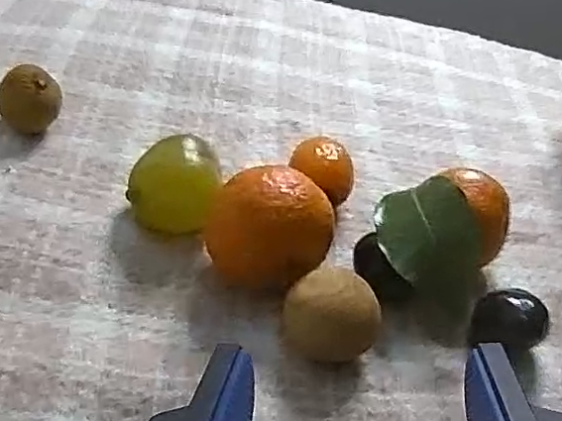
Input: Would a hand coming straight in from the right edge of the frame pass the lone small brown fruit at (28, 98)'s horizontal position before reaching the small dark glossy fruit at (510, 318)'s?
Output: No
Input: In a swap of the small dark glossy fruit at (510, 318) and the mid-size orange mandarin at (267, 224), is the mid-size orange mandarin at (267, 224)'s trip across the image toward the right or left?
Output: Right
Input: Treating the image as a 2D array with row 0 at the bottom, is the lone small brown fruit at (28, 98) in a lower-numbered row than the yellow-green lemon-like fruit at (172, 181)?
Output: No
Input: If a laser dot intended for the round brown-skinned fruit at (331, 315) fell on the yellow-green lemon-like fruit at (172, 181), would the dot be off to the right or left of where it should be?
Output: Left
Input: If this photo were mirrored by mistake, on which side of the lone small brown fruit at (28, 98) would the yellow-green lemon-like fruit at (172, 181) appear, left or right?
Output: Left
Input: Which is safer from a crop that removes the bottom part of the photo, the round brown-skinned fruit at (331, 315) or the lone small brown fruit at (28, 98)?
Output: The lone small brown fruit
